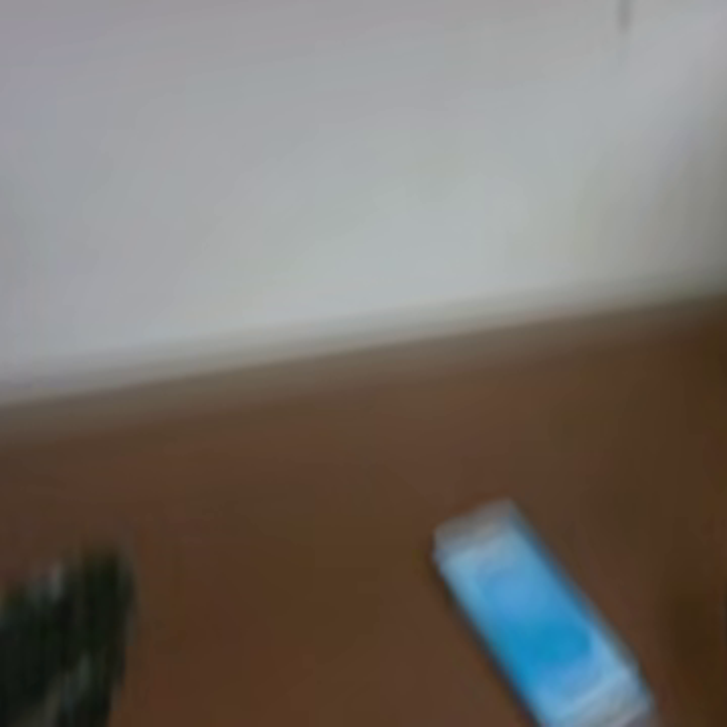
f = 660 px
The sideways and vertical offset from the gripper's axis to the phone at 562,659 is 7.9 centimetres right and 29.7 centimetres down.
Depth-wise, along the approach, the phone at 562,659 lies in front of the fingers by 23.6 centimetres.
